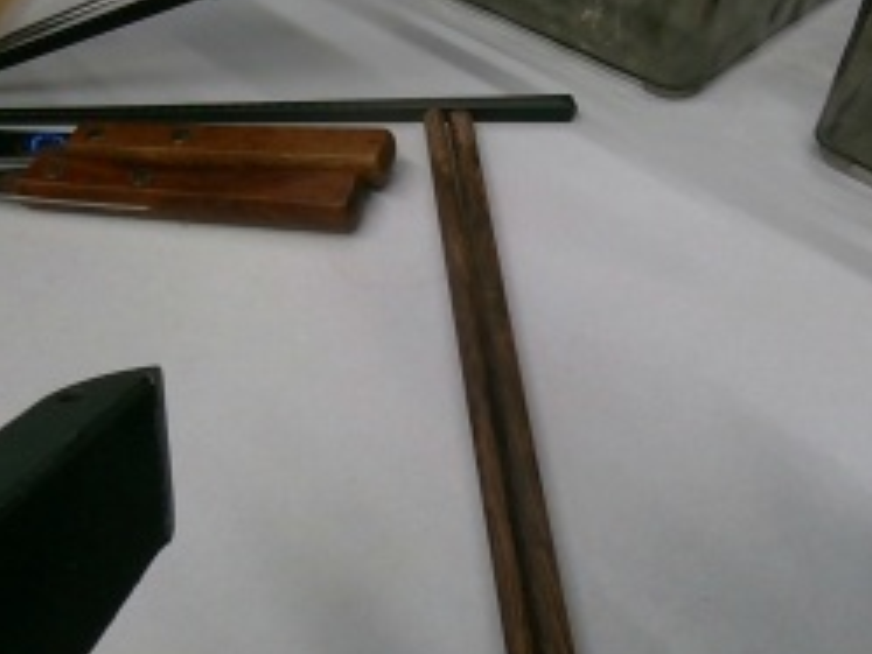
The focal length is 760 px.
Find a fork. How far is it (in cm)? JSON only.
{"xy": [103, 173], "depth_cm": 21.1}
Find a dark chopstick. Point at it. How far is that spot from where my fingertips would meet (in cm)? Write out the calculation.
Where the fingertips would meet: pixel (514, 380), depth ≈ 11.2 cm
Dark chopstick: pixel (520, 536), depth ≈ 14.2 cm
Ahead = object depth - fingertip depth = 14.2 - 11.2 = 3.0 cm
Right of the fingertips ≈ 0.3 cm
Down from the fingertips ≈ 3.1 cm
Total distance = sqrt(ahead^2 + right^2 + down^2) = sqrt(3.0^2 + 0.3^2 + 3.1^2) = 4.3 cm
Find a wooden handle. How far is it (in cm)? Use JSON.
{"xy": [169, 145], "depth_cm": 21.3}
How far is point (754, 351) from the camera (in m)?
0.17
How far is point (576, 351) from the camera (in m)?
0.17
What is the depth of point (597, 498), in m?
0.15
